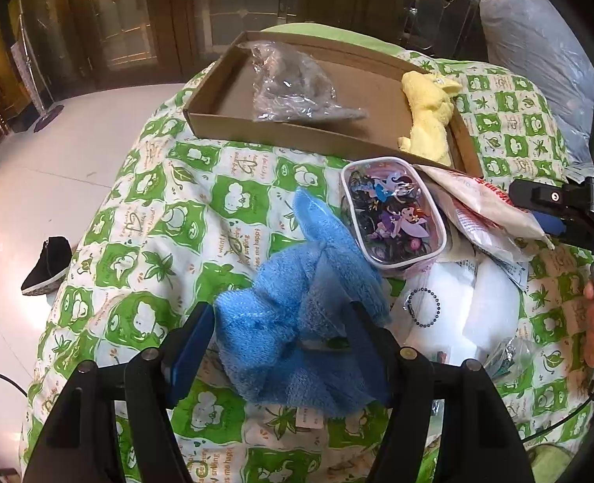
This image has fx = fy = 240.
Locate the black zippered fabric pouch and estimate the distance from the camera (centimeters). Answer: Not in frame
am i right that the point at <180, 237> is further from camera than the yellow cloth
Yes or no? Answer: No
Checking: how far is the green-and-white quilt seen at <165, 220> from the point at <287, 324> (centimeters)? No need to be exact. Just the number. Answer: 11
Point to the fluffy blue towel. Answer: <291, 322>
How far into the scene is the point at <247, 274>, counting from the camera (centimeters)? No need to be exact. Just the number. Answer: 15
So how far away from us is the point at <360, 152> in this picture (centimeters)? No need to be exact. Just the number. Answer: 20
